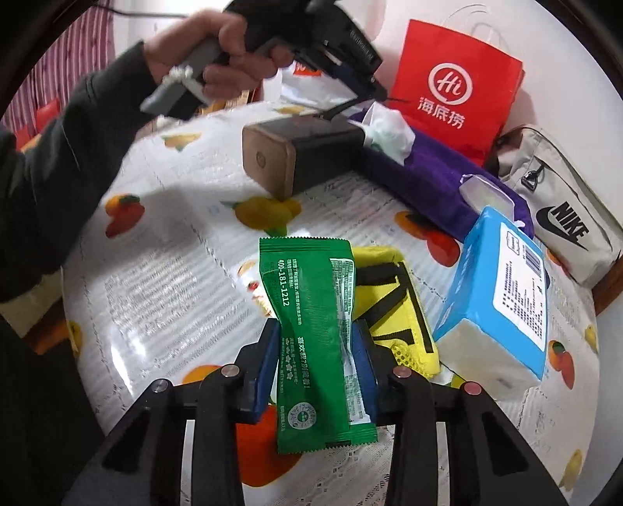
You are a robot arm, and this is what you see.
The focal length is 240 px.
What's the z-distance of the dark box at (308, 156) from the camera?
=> 21.1 cm
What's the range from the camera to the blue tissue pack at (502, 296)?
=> 12.3 cm
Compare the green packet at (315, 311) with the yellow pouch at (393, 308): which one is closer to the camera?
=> the green packet
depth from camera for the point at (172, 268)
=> 16.8 cm
